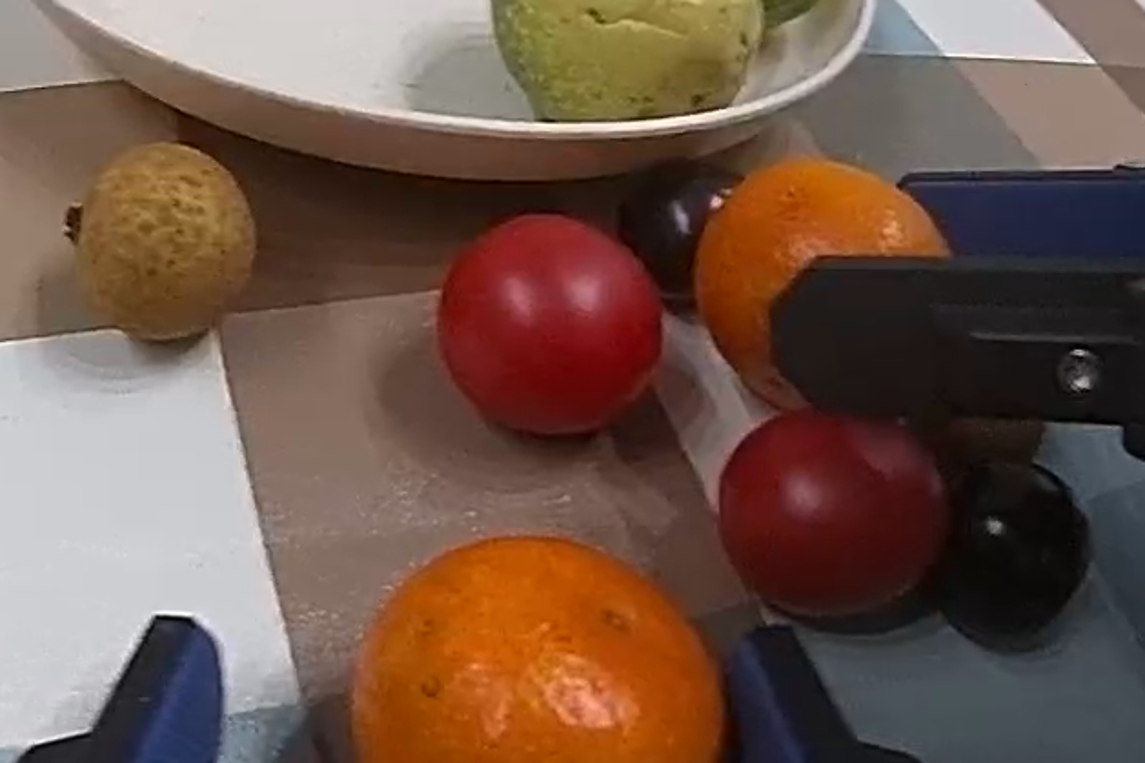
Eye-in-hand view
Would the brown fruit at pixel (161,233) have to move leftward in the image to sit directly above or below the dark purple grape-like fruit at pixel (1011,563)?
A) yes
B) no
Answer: B
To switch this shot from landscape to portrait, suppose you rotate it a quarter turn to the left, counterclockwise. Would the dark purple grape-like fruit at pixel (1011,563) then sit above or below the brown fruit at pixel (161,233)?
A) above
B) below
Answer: A
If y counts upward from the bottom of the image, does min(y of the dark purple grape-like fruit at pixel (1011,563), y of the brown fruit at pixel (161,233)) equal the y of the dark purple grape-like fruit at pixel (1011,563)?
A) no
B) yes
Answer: B
